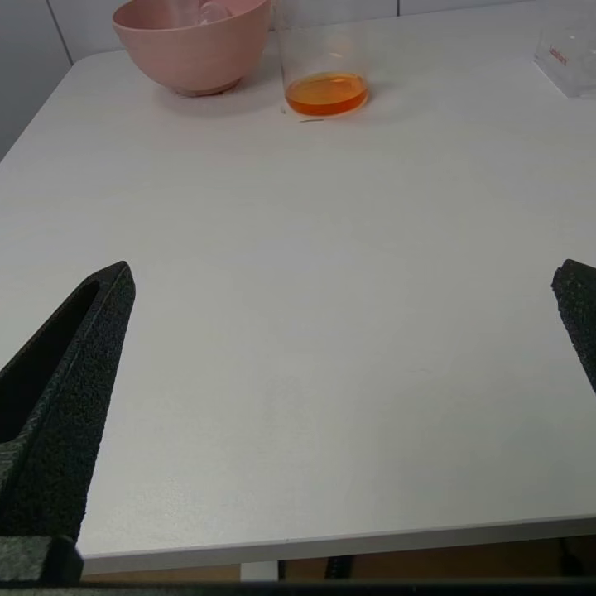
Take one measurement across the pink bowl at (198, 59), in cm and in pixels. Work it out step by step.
Physical size ≈ 12.2 cm
Edges: (126, 48), (263, 48)
Size in pixels = 263 − 126 = 137 px
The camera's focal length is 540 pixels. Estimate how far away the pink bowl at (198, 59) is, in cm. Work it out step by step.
Depth = focal length × physical size ÷ size in pixels = 540 × 12.2 ÷ 137 = 48.1 cm
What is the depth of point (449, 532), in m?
0.208
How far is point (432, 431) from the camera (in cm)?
23.7
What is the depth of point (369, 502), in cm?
21.8
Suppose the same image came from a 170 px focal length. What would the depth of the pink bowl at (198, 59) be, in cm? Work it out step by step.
Depth = focal length × physical size ÷ size in pixels = 170 × 12.2 ÷ 137 = 15.1 cm
